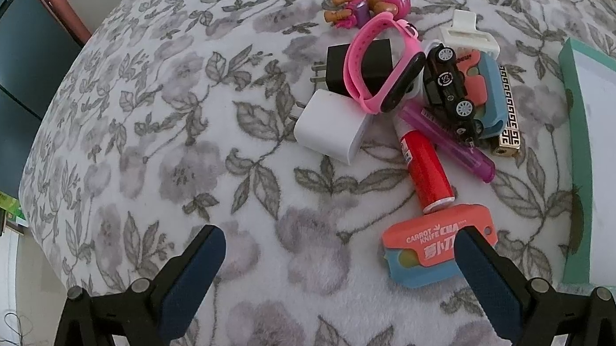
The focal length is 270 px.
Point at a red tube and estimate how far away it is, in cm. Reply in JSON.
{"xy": [433, 189], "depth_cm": 15.5}
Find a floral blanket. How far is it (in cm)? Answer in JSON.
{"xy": [166, 131], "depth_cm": 23.1}
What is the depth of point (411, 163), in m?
0.169
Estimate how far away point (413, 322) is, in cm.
14.3
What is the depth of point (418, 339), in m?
0.137
